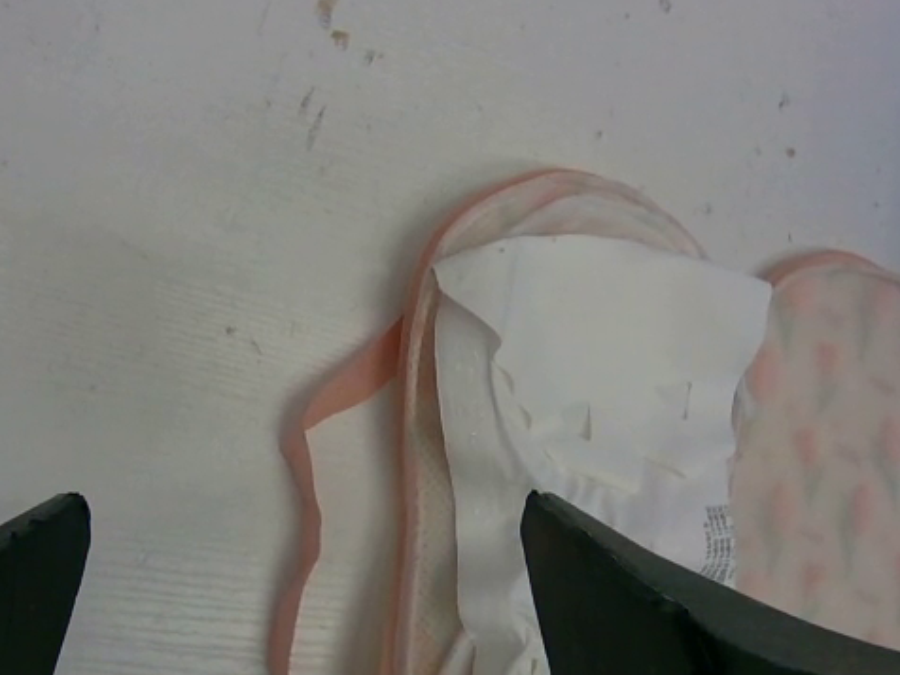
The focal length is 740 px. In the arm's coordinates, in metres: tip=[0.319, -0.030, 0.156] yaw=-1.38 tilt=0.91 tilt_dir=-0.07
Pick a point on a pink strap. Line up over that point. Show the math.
Pink strap: at (303, 585)
Spot straight below the gripper: (207, 453)
Gap right in the picture ≈ 0.039 m
Gap up in the picture ≈ -0.053 m
Picture right, in the arm's axes = (cos(yaw), sin(yaw)) = (cos(-1.38), sin(-1.38)) = (0.190, -0.982)
Picture up, in the arm's axes = (-sin(yaw), cos(yaw)) = (0.982, 0.190)
Move = gap right · picture right + gap up · picture up = 0.039 · (0.190, -0.982) + (-0.053) · (0.982, 0.190) = (-0.045, -0.048) m
Goal = tip + move = (0.319, -0.030) + (-0.045, -0.048) = (0.274, -0.078) m
Length of the move = √((-0.045)² + (-0.048)²) = 0.066 m
Lined up before moving (within 0.02 m)? 0.066 ≥ 0.02, so no
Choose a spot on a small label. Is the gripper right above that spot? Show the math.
Small label: at (717, 536)
Spot straight below the gripper: (207, 453)
Gap right in the picture ≈ 0.200 m
Gap up in the picture ≈ -0.034 m
Picture right, in the arm's axes = (cos(yaw), sin(yaw)) = (cos(-1.38), sin(-1.38)) = (0.190, -0.982)
Picture up, in the arm's axes = (-sin(yaw), cos(yaw)) = (0.982, 0.190)
Move = gap right · picture right + gap up · picture up = 0.200 · (0.190, -0.982) + (-0.034) · (0.982, 0.190) = (0.005, -0.203) m
Goal = tip + move = (0.319, -0.030) + (0.005, -0.203) = (0.324, -0.233) m
Length of the move = √(0.005² + (-0.203)²) = 0.203 m
Lined up (within 0.02 m)? 0.203 ≥ 0.02, so no
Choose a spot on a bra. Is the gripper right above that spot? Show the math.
Bra: at (836, 432)
Spot straight below the gripper: (207, 453)
Gap right in the picture ≈ 0.347 m
Gap up in the picture ≈ 0.005 m
Picture right, in the arm's axes = (cos(yaw), sin(yaw)) = (cos(-1.38), sin(-1.38)) = (0.190, -0.982)
Picture up, in the arm's axes = (-sin(yaw), cos(yaw)) = (0.982, 0.190)
Move = gap right · picture right + gap up · picture up = 0.347 · (0.190, -0.982) + 0.005 · (0.982, 0.190) = (0.071, -0.340) m
Goal = tip + move = (0.319, -0.030) + (0.071, -0.340) = (0.390, -0.370) m
Length of the move = √(0.071² + (-0.340)²) = 0.347 m
Lined up (within 0.02 m)? 0.347 ≥ 0.02, so no
